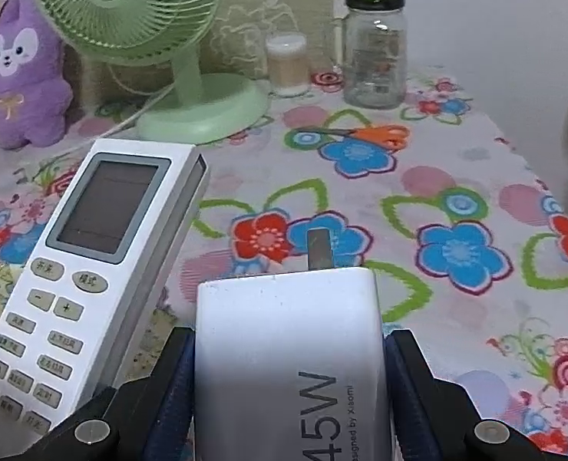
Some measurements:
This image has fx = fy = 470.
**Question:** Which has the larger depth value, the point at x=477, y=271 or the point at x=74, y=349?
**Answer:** the point at x=477, y=271

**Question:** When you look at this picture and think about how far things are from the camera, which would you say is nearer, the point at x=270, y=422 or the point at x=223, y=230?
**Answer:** the point at x=270, y=422

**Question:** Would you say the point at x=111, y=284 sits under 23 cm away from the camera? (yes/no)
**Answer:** yes

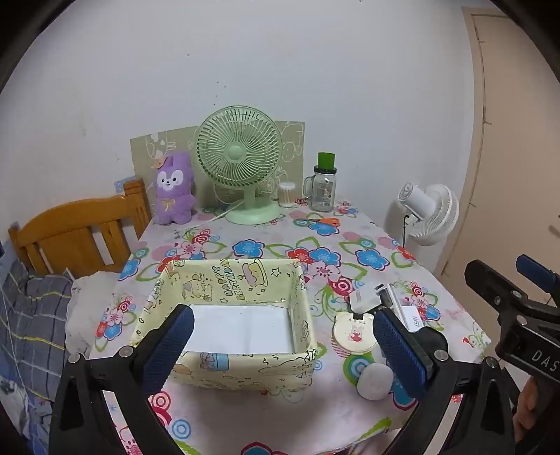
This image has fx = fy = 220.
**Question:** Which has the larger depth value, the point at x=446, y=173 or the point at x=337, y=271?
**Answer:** the point at x=446, y=173

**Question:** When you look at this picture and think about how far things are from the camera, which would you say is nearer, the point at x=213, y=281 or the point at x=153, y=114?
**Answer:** the point at x=213, y=281

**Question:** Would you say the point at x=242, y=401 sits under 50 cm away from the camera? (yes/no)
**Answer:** yes

